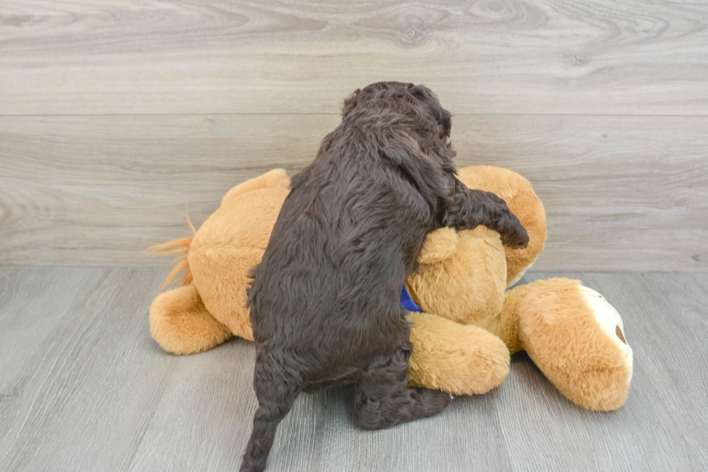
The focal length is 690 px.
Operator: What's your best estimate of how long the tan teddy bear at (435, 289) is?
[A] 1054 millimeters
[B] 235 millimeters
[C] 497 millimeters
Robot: [C] 497 millimeters
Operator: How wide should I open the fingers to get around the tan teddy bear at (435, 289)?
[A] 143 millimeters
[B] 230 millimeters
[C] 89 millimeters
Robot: [B] 230 millimeters
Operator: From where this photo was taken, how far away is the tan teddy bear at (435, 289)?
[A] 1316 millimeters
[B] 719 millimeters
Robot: [B] 719 millimeters
